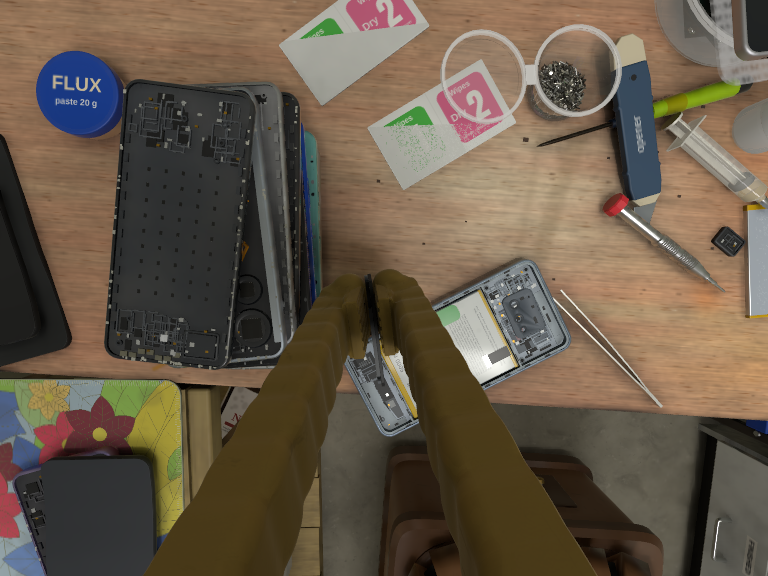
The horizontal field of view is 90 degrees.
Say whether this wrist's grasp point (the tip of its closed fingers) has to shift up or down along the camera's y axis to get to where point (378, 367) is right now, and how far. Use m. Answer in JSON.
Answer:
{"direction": "down", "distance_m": 0.035}

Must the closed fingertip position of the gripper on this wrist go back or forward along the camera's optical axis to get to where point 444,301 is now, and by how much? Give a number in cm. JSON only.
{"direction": "forward", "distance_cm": 4.8}

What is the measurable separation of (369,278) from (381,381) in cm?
6.1

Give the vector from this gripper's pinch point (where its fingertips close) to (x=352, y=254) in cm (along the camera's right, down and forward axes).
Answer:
(-1.6, -3.6, 5.4)

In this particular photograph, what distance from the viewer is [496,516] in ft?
0.236

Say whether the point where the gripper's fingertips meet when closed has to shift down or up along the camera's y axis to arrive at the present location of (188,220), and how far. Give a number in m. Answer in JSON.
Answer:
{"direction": "up", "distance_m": 0.051}

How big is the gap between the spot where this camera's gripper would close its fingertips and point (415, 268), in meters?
0.068

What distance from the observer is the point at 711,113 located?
0.934 ft

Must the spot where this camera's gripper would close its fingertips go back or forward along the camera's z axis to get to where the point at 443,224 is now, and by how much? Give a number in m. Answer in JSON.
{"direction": "forward", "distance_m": 0.054}

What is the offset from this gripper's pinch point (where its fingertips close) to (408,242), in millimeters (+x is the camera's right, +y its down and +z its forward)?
(26, -45, 54)

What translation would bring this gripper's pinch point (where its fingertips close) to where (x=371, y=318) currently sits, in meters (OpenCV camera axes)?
(0.000, 0.006, -0.010)

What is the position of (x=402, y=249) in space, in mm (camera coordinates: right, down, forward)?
(14, -29, 288)

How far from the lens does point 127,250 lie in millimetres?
228

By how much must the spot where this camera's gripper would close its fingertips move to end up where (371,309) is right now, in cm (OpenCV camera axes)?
(0.0, 0.1, -1.0)

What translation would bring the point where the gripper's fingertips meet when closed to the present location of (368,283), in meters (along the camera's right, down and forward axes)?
(-0.002, -0.014, -0.008)

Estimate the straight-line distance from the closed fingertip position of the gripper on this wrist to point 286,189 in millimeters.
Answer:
90

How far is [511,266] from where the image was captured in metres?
0.281

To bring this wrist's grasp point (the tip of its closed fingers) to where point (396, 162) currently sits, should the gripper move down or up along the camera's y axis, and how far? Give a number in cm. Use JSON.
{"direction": "up", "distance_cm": 10.3}
